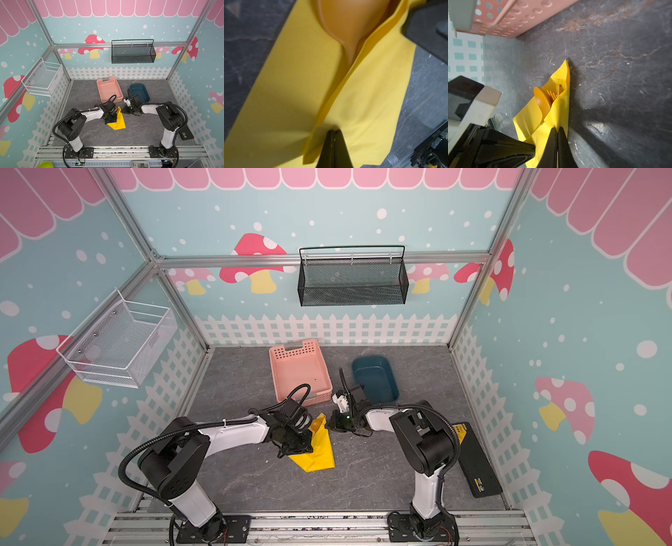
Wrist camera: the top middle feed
Shift the hand to face the spoon at (x=353, y=16): how much over and up or down?
(A) right by 1 centimetre, down by 9 centimetres (B) right by 1 centimetre, up by 9 centimetres
B
distance camera the spoon at (x=353, y=16)
(A) 2 centimetres (B) 6 centimetres (C) 4 centimetres (D) 3 centimetres
B
